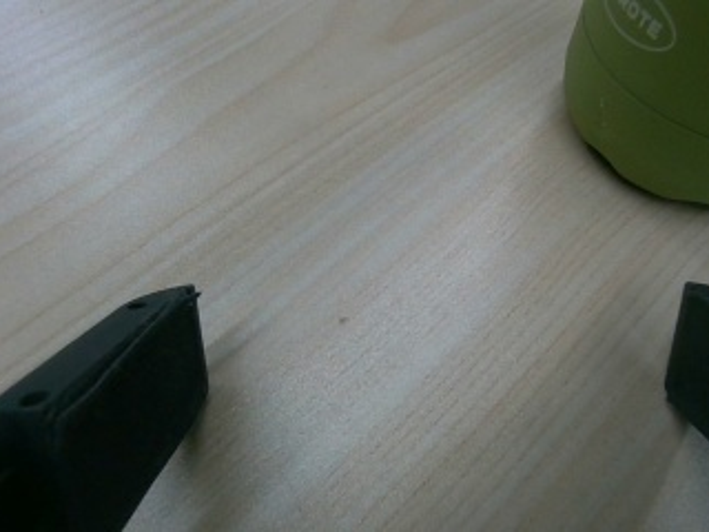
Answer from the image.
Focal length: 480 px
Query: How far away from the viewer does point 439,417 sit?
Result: It's 9.4 cm away.
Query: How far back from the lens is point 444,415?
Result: Looks like 9.4 cm.
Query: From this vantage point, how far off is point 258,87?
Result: It's 13.9 cm away.
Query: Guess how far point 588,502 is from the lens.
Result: 8.5 cm, roughly.
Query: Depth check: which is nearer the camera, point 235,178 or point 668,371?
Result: That's point 668,371.
